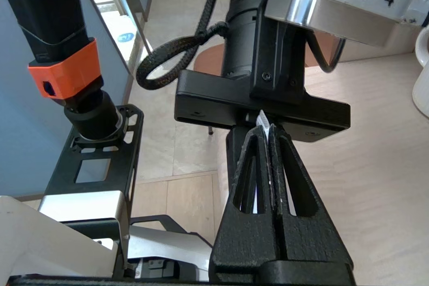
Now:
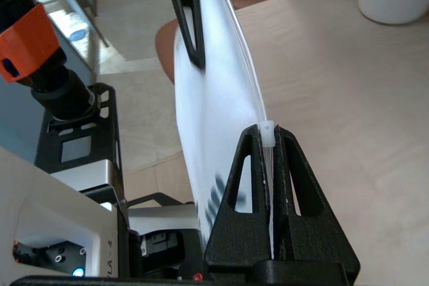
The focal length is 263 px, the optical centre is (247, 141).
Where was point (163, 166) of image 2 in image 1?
[176, 183]
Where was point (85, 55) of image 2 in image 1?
[127, 58]
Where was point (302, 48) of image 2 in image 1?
[343, 133]
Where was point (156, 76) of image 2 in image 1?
hidden
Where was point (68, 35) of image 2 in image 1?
[117, 36]
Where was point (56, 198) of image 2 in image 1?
[56, 246]
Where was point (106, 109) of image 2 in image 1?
[131, 133]
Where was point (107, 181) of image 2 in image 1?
[114, 215]
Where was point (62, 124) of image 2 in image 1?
[86, 143]
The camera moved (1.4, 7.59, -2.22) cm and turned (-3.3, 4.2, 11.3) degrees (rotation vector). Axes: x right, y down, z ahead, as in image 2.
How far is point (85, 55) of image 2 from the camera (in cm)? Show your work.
Match in image 1: (127, 58)
Lens distortion: small
Without the rotation = (127, 58) rotated by (3.3, -4.2, -11.3) degrees = (84, 66)
Shift in y = 66 − 55 = 11 px
Pixels from centre = 66 − 141 = -75 px
Depth = (focal length × move down − pixels from centre × move ahead) / shift = (263 × 7.59 − (-75) × (-2.22)) / 11 = (1996.17 − 166.5) / 11 = 1829.67 / 11 = 166.3 cm
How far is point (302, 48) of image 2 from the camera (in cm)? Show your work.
Match in image 1: (343, 133)
Lens distortion: small
Without the rotation = (343, 133) rotated by (3.3, -4.2, -11.3) degrees = (317, 102)
Shift in y = 102 − 48 = 54 px
Pixels from centre = 102 − 141 = -39 px
Depth = (focal length × move down − pixels from centre × move ahead) / shift = (263 × 7.59 − (-39) × (-2.22)) / 54 = (1996.17 − 86.58) / 54 = 1909.59 / 54 = 35.4 cm
